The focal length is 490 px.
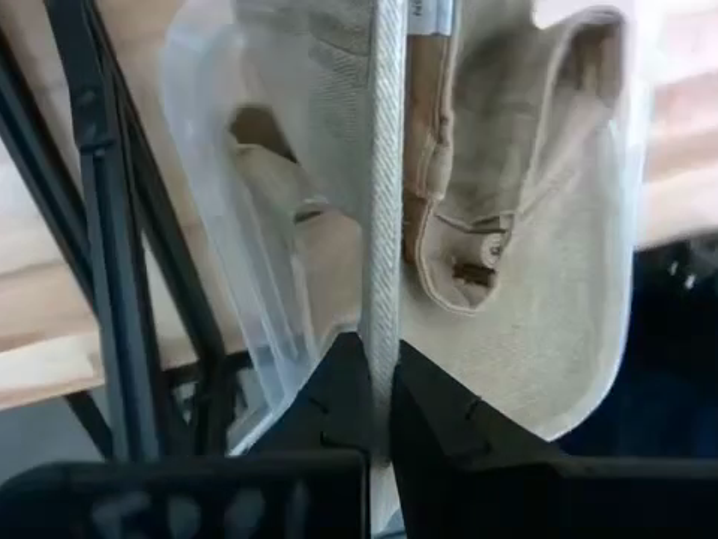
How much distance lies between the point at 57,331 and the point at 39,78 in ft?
0.610

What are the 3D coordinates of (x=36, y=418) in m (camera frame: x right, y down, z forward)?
(-0.977, 0.451, 1.406)

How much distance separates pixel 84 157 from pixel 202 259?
0.411 ft

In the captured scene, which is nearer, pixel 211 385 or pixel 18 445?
pixel 211 385

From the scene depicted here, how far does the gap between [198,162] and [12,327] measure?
19.4 cm

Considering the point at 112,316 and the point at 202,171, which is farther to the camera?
the point at 202,171

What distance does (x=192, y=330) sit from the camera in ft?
1.214

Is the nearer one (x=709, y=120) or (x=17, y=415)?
(x=709, y=120)

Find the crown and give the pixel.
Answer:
(528,225)

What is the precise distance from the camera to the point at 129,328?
0.224m

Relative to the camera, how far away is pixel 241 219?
344 mm

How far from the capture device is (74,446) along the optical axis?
1486 mm

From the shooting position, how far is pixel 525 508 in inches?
1.70

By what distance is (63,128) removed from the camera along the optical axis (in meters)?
0.291

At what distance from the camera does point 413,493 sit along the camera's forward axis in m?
0.077

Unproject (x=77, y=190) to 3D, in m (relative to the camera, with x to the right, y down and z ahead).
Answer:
(-0.183, -0.051, 0.305)

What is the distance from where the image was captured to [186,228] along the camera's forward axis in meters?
0.342

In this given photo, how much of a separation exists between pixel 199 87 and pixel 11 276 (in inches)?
7.59
